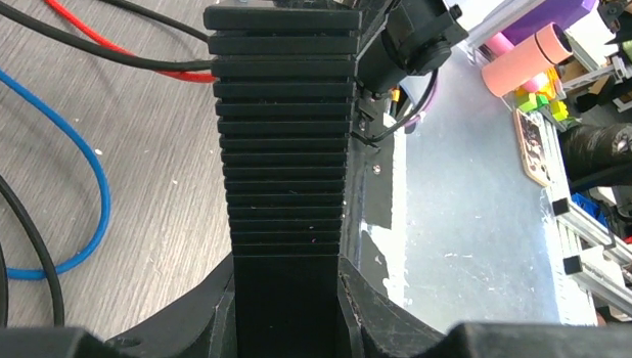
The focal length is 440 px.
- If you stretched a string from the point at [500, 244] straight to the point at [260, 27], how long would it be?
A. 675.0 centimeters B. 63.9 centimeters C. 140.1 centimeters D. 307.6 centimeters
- B.
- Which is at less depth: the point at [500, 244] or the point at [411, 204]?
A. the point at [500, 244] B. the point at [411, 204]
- B.
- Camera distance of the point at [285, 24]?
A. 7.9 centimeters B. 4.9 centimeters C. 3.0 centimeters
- A.
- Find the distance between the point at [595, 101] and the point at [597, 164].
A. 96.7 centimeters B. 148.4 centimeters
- B.
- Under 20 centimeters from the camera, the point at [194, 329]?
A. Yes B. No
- A.
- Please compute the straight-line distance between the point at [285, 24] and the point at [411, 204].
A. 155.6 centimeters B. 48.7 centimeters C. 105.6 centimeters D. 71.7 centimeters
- B.
